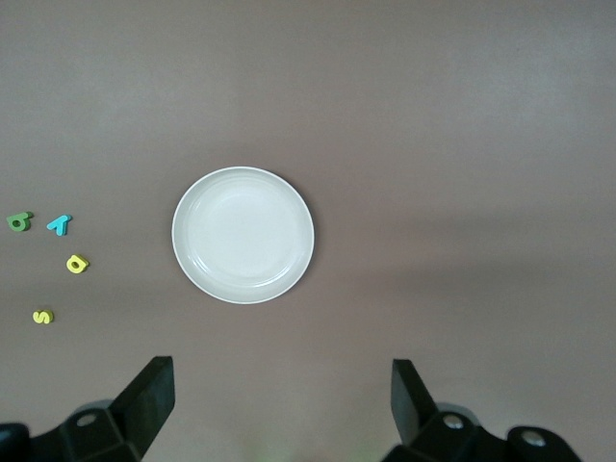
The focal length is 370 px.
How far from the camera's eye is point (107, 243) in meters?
0.547

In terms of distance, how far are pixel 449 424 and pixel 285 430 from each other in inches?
23.57

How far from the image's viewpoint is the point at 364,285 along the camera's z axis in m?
0.564

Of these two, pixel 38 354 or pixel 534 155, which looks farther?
pixel 38 354

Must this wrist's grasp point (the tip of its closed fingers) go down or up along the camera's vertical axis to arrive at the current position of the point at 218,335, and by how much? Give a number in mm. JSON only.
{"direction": "down", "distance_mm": 102}

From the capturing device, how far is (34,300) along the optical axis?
56.7cm

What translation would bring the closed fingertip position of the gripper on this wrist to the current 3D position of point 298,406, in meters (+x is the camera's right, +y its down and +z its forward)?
(-0.008, 0.228, 0.450)

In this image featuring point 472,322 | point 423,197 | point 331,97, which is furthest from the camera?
point 472,322

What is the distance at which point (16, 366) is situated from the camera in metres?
0.592

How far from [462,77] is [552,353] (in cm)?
45.4

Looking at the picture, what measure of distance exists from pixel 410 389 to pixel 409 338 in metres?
0.492

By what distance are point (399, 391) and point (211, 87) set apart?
18.59 inches

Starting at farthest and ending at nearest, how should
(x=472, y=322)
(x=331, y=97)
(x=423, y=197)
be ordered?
(x=472, y=322)
(x=423, y=197)
(x=331, y=97)

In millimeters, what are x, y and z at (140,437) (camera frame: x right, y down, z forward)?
(-56, 67, 120)

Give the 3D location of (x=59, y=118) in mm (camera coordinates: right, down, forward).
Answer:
(-344, -156, 505)

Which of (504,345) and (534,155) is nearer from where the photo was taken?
(534,155)

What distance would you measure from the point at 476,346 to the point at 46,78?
736mm

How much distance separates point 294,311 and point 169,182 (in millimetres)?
264

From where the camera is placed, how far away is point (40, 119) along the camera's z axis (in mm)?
505

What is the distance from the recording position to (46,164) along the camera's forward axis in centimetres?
51.9

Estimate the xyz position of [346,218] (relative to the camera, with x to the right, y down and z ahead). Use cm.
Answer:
(5.3, -2.0, 54.0)

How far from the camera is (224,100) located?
501mm

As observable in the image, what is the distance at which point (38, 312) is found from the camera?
1.849ft

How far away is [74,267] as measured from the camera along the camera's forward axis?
0.550 m

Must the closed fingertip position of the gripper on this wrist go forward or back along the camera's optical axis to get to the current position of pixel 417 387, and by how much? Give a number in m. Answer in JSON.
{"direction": "back", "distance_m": 0.041}

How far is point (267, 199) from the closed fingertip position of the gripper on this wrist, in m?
0.382
